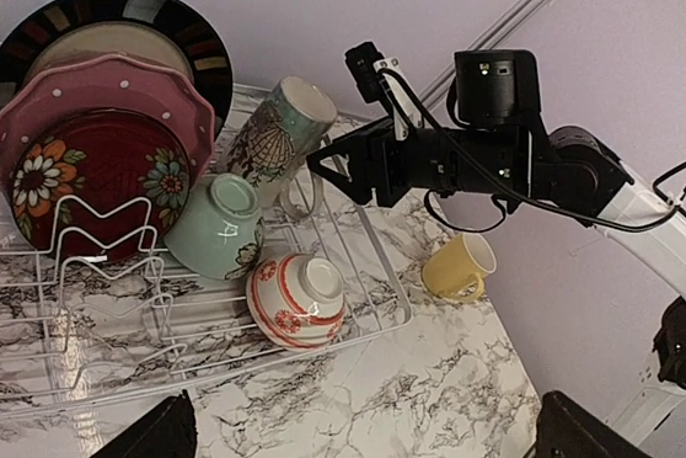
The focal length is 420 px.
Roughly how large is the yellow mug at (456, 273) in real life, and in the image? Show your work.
Actual size ~ 10.8 cm
Opposite edges: (447, 296), (473, 234)
Apparent size = sqrt((473 - 447)**2 + (296 - 234)**2) = 67 px
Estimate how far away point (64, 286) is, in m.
0.301
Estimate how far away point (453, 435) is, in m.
0.499
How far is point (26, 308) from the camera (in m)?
0.265
